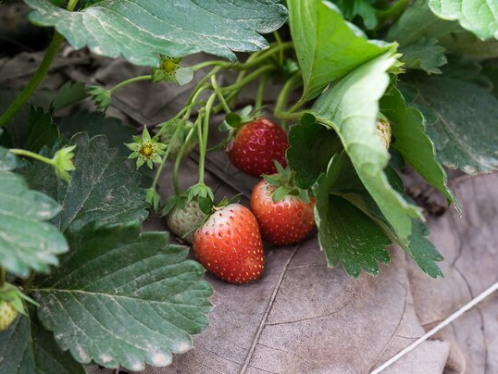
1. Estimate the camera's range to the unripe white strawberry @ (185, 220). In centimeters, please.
46.2
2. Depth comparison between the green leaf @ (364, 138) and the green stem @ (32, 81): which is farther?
green stem
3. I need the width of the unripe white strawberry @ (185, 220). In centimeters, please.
1.8
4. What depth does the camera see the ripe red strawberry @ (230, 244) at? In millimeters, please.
443
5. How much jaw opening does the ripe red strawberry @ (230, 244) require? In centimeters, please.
3.1
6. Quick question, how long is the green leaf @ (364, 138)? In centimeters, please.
6.7
